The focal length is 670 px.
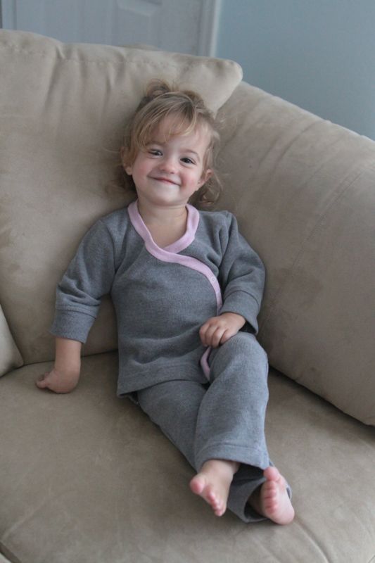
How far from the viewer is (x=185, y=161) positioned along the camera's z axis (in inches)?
54.7

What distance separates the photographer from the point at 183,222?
144 centimetres

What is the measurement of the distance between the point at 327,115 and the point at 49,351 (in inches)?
49.8

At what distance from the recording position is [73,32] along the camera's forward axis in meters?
3.01

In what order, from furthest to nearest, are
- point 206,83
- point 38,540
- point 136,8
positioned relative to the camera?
point 136,8, point 206,83, point 38,540

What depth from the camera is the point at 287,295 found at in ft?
4.47

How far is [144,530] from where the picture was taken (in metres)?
1.04

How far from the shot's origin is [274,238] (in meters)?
1.39

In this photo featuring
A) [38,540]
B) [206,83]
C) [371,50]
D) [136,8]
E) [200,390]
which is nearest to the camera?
[38,540]

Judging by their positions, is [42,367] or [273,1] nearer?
[42,367]

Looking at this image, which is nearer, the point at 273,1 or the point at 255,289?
the point at 255,289

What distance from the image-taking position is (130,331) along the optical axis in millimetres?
1367

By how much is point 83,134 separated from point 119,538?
793 millimetres

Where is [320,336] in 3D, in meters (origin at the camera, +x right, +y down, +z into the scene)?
(0.26, 0.11, 1.31)

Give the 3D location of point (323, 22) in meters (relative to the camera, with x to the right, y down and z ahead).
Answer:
(0.43, -0.81, 2.11)

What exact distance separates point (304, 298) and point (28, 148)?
631 millimetres

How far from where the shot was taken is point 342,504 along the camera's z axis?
1128 millimetres

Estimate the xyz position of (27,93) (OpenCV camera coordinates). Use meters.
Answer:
(-0.33, -0.38, 1.37)

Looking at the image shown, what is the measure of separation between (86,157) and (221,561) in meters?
0.82

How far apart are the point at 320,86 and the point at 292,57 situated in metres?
0.15

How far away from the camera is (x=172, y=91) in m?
1.42

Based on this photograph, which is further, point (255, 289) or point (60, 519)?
point (255, 289)

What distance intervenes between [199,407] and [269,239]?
0.40 metres
